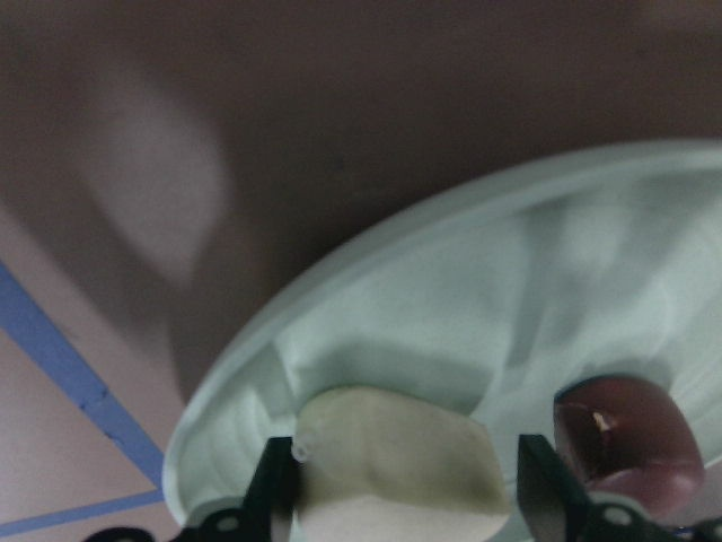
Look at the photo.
Quick one: depth of pixel column 351, row 105? A rough figure will do. Write numbers in words.

ninety-two millimetres

Quick one: depth of pixel column 547, row 364? A rough figure will do. Write numbers in words.

one hundred sixty-four millimetres

Quick one: depth of pixel column 341, row 215? A rough figure will do. Write numbers in words.

one hundred eight millimetres

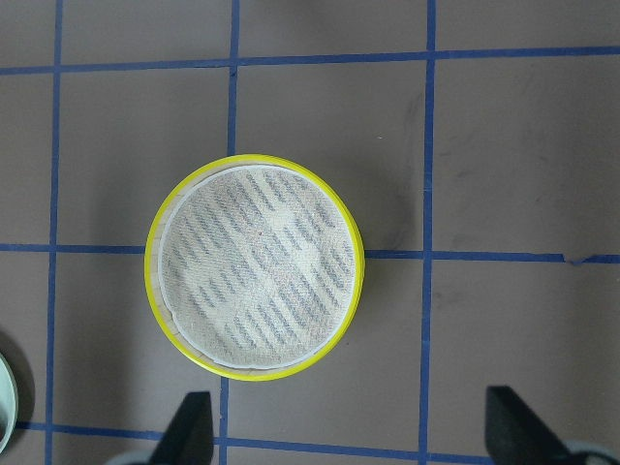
Quick one: depth of pixel column 377, row 406? A rough figure will do. Write numbers in words.

five hundred thirty-eight millimetres

Quick one: depth of pixel column 73, row 288? A rough figure will do. Write numbers in words.

five hundred ninety-one millimetres

Quick one: depth of pixel column 548, row 315? A rough figure will do. Write numbers in words.

five hundred fifteen millimetres

